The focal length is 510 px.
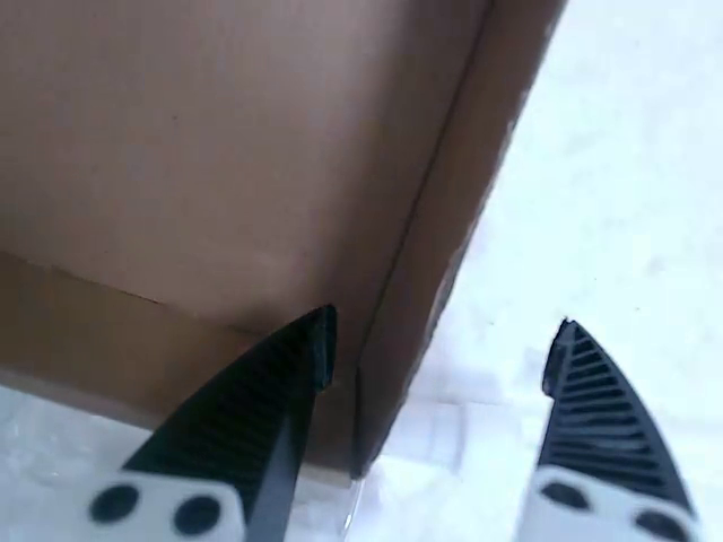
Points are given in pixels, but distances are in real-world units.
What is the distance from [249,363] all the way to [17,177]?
0.10m

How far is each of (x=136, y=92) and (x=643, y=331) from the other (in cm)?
16.3

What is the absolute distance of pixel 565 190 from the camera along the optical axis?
0.15m

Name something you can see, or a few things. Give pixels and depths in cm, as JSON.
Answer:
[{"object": "cardboard box", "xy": [227, 136], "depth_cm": 14.4}]

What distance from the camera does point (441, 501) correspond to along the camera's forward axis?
6.64 inches

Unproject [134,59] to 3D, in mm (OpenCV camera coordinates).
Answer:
(-65, -58, 139)

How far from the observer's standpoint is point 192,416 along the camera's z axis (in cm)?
9.3

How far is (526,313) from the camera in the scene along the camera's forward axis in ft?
0.51

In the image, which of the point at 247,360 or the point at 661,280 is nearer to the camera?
the point at 247,360

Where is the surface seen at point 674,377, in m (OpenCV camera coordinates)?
(0.093, 0.033, 0.158)

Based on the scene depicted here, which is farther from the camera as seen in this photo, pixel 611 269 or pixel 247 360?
pixel 611 269

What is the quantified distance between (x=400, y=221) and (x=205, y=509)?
0.10 meters

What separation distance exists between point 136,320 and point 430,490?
106mm

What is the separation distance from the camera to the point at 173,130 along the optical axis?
144 millimetres

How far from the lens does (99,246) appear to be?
0.15m

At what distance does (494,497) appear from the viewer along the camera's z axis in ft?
0.55

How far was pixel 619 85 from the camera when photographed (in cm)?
14.0
